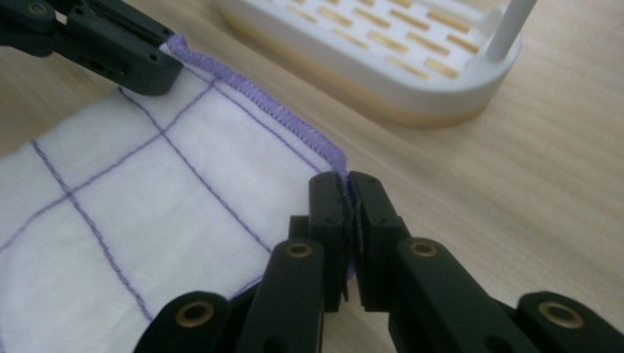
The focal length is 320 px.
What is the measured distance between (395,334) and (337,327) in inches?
1.82

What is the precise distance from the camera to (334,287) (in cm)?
7.6

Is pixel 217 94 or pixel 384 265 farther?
pixel 217 94

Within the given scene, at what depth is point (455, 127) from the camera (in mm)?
141

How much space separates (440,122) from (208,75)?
0.351 ft

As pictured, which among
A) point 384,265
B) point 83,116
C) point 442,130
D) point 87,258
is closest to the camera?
point 384,265

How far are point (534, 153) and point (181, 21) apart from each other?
0.20m

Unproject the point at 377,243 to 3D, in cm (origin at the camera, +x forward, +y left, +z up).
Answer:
(7.3, -1.5, -1.5)

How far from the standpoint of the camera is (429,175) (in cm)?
13.3

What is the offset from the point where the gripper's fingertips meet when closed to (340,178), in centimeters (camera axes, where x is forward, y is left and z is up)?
(-1.3, 0.0, 0.6)

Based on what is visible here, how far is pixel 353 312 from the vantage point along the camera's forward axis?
11.3 cm

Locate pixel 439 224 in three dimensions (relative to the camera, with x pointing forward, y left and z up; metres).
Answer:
(0.124, -0.050, -0.019)

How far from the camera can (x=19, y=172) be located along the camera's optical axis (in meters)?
0.15

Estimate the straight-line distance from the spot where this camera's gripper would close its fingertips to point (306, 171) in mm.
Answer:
15

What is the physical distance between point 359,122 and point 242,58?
76mm

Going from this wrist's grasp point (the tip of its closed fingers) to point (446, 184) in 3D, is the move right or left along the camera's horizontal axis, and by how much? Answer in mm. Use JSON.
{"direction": "right", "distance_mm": 47}

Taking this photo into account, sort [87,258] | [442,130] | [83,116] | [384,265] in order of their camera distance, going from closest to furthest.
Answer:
1. [384,265]
2. [87,258]
3. [442,130]
4. [83,116]

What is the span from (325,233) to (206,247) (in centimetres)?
5.4

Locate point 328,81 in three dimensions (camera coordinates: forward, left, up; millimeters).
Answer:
(156, -9, 46)

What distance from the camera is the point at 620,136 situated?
0.432 feet

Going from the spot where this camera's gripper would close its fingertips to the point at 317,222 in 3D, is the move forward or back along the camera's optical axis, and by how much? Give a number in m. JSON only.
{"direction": "back", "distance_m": 0.038}

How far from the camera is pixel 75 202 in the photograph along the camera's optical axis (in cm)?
13.1

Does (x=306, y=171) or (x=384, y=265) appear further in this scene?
(x=306, y=171)

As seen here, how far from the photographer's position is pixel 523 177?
129 millimetres

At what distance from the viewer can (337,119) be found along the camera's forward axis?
0.490 ft

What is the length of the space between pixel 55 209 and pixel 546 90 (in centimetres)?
22.0

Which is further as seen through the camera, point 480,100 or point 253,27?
point 253,27
